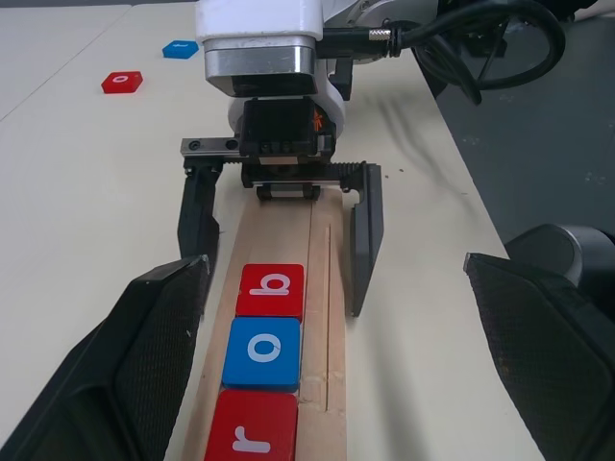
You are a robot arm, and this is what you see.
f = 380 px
Along the camera's viewing axis, the point at (308, 251) is 20.3 cm out.
From where the picture was taken, the point at (262, 140) is about 16.3 cm away.
Of the point at (214, 259) and the point at (476, 281), the more remote from the camera is the point at (214, 259).
Out of the point at (227, 362) and the point at (3, 362), the one further from the camera is the point at (3, 362).
The image puts the point at (238, 314) at a depth of 16.4 cm.
